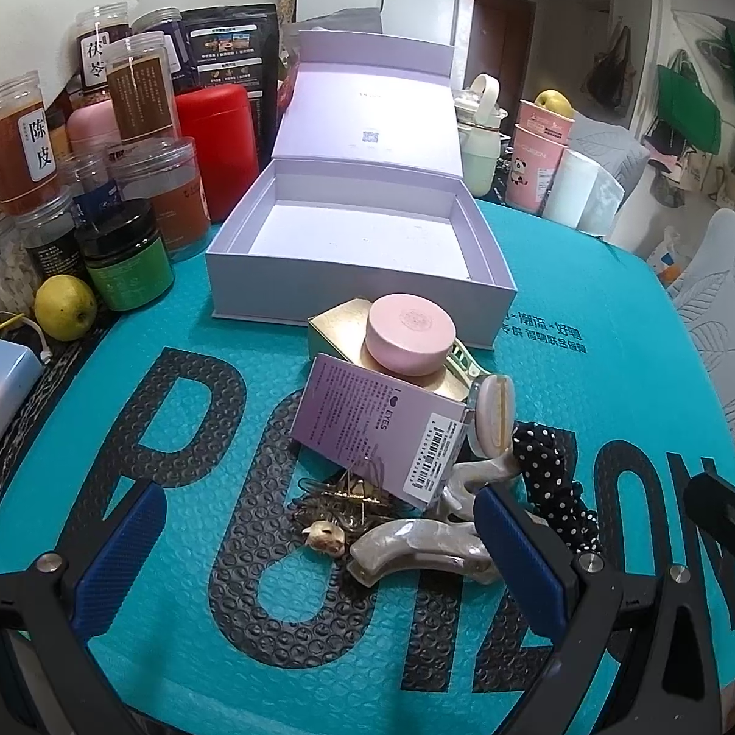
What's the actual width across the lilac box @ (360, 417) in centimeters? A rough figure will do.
roughly 5 centimetres
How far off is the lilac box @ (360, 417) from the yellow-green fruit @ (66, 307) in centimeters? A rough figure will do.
roughly 24 centimetres
